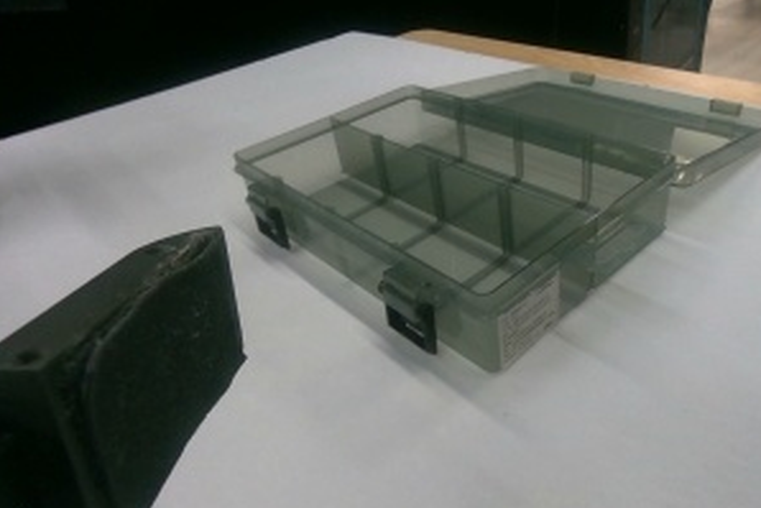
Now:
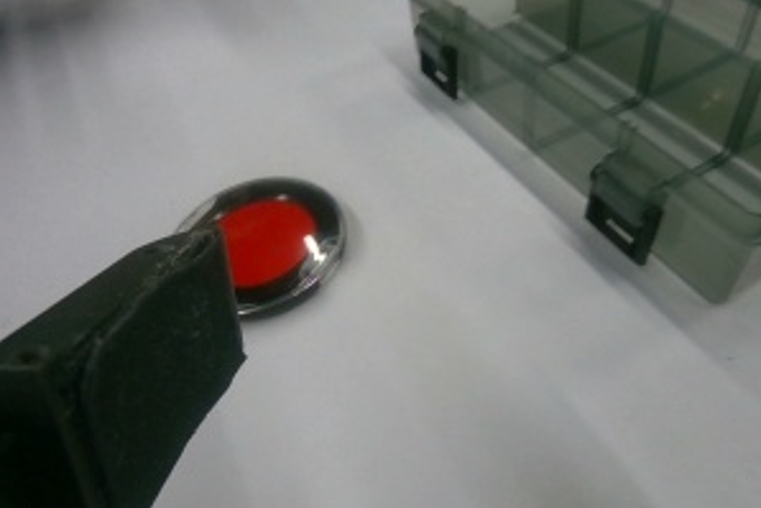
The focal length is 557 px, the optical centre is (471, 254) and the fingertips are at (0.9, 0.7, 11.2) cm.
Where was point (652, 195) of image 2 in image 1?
[420, 296]
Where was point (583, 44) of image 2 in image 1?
[394, 190]
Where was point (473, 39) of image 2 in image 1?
[289, 200]
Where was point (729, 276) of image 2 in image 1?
[494, 349]
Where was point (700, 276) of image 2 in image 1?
[479, 353]
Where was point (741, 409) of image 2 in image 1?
[514, 452]
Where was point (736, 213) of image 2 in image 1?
[471, 296]
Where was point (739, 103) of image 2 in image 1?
[500, 217]
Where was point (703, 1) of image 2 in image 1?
[492, 142]
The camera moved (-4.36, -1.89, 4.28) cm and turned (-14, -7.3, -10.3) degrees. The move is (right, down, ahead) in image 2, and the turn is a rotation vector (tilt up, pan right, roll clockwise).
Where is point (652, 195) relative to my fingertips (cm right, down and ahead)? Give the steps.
Same point in image 1: (420, 296)
Lens distortion: small
Corrected for the turn = (420, 296) rotated by (14, 7.3, 10.3) degrees = (497, 156)
Parallax in x = 497 - 652 = -155 px
Pixels from centre = 497 - 471 = 26 px
Depth = (focal length * move right - pixels from centre * move ahead) / parallax = (557 * (-4.36) - 26 * 4.28) / (-155) = (-2428.52 - 111.28) / (-155) = -2539.8 / (-155) = 16.4 cm
Right of the camera = (x - centre x) * depth / focal length = (652 - 471) * 16.4 / 557 = 5.3 cm
Down from the camera = (y - centre y) * depth / focal length = (195 - 254) * 16.4 / 557 = -1.7 cm
From the fingertips = (right, down, depth) - fingertips = (5.3, -1.7, 16.4) - (0.9, 0.7, 11.2) = (4.4, -2.4, 5.2) cm
Between the fingers? no
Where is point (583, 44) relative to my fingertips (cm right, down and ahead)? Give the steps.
Same point in image 1: (394, 190)
Lens distortion: small
Corrected for the turn = (394, 190) rotated by (14, 7.3, 10.3) degrees = (489, 40)
Parallax in x = 489 - 583 = -94 px
Pixels from centre = 489 - 471 = 18 px
Depth = (focal length * move right - pixels from centre * move ahead) / parallax = (557 * (-4.36) - 18 * 4.28) / (-94) = (-2428.52 - 77.04) / (-94) = -2505.56 / (-94) = 26.7 cm
Right of the camera = (x - centre x) * depth / focal length = (583 - 471) * 26.7 / 557 = 5.4 cm
Down from the camera = (y - centre y) * depth / focal length = (44 - 254) * 26.7 / 557 = -10.1 cm
From the fingertips = (right, down, depth) - fingertips = (5.4, -10.1, 26.7) - (0.9, 0.7, 11.2) = (4.5, -10.8, 15.5) cm
Between the fingers? no
